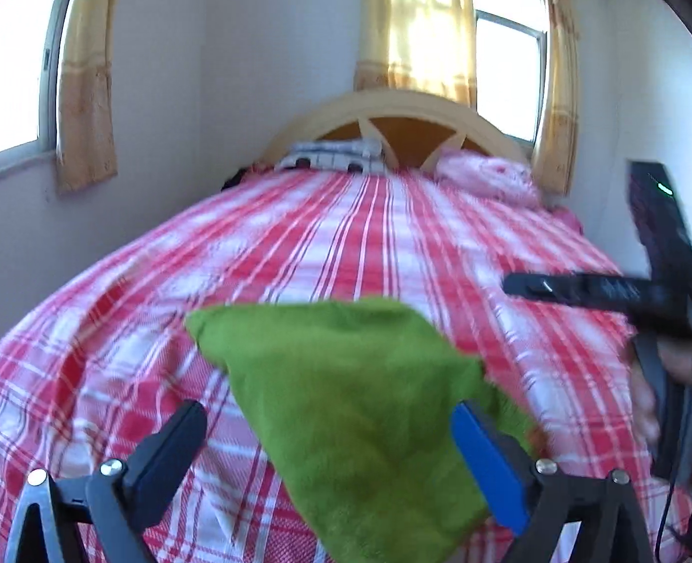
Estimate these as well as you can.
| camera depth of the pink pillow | 142.2cm |
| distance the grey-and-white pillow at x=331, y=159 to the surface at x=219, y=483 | 159.2cm |
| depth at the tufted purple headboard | not in frame |
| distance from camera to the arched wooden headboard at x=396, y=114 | 168.0cm |
